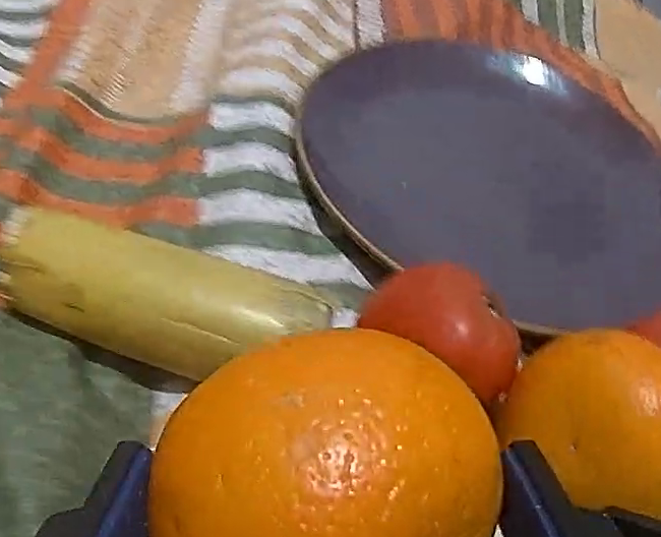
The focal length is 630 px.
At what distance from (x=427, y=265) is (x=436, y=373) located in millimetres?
77

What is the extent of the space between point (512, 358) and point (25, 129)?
0.204 metres

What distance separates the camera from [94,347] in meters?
0.186

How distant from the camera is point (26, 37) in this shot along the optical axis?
0.292 m

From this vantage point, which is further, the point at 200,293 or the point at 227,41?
the point at 227,41

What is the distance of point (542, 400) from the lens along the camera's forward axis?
159 millimetres

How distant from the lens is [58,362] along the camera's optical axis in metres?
0.172

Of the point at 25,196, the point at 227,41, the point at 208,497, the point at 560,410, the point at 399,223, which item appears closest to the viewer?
the point at 208,497

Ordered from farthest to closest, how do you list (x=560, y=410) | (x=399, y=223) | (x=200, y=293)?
(x=399, y=223) → (x=200, y=293) → (x=560, y=410)

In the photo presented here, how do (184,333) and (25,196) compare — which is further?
(25,196)

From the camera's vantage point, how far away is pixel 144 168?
0.244 metres

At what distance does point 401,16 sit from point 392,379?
320 mm

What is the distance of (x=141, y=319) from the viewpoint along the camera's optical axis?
0.569ft

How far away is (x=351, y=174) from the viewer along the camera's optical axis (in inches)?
10.15

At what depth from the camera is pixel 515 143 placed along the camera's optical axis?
0.993 ft

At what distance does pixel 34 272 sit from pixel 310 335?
0.105 m

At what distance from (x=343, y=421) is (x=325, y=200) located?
0.145 metres

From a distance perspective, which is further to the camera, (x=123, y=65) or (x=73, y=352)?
(x=123, y=65)

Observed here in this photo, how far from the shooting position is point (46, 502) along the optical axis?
0.133 meters

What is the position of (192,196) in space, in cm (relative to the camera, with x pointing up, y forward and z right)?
(2.8, 23.6, -5.3)

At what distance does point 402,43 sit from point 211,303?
206 millimetres

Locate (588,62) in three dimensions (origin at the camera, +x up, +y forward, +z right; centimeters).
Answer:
(15.8, 43.0, 19.5)

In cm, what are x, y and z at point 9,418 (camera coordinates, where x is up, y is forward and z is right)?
(-3.9, 14.6, -8.5)
